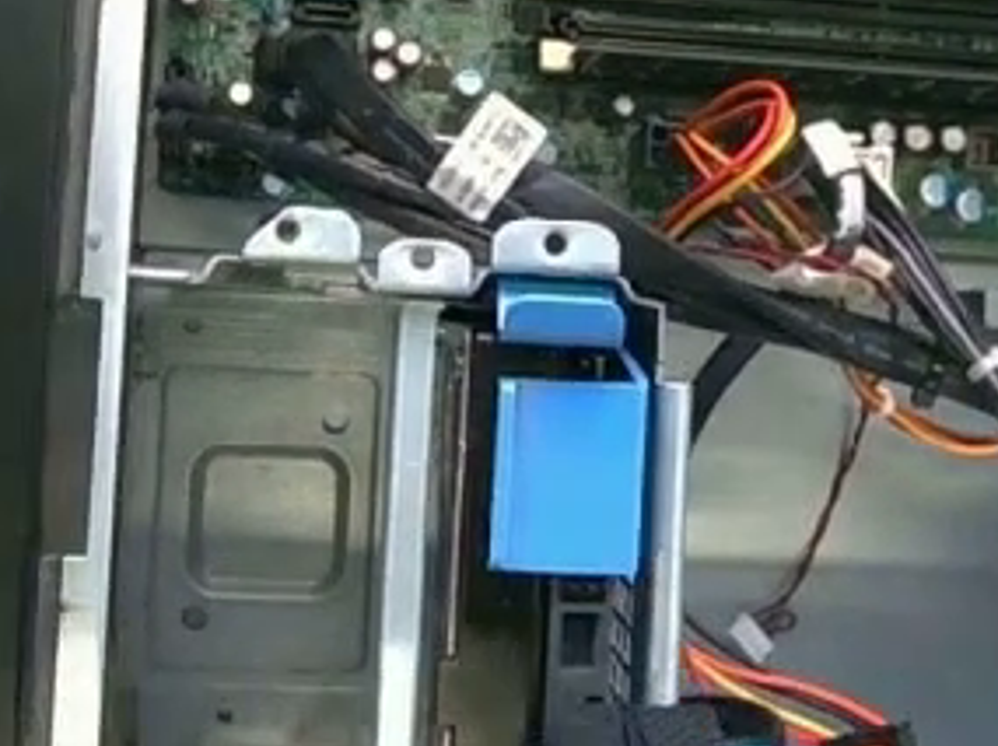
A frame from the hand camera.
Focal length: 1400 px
width (the blue bracket at column 565, row 432) ... 2 cm
the blue bracket at column 565, row 432 depth (from camera) ... 19 cm
the blue bracket at column 565, row 432 long side ... 4 cm
